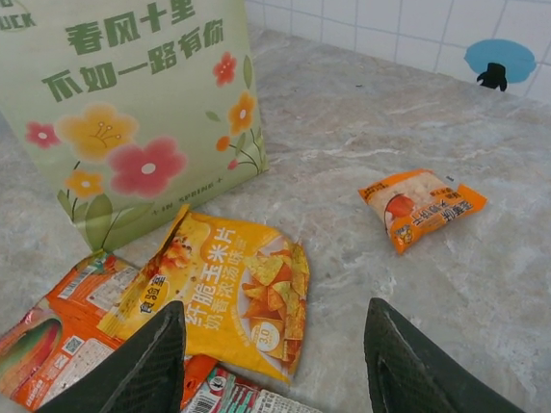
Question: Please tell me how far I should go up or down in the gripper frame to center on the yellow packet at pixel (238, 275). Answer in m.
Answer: down: 0.131

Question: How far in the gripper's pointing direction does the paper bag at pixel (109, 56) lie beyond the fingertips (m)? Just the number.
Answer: 0.183

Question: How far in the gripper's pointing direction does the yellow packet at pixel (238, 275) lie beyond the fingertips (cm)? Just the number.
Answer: 17.4

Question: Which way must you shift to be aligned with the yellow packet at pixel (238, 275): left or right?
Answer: left

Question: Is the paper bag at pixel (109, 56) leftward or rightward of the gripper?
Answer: left

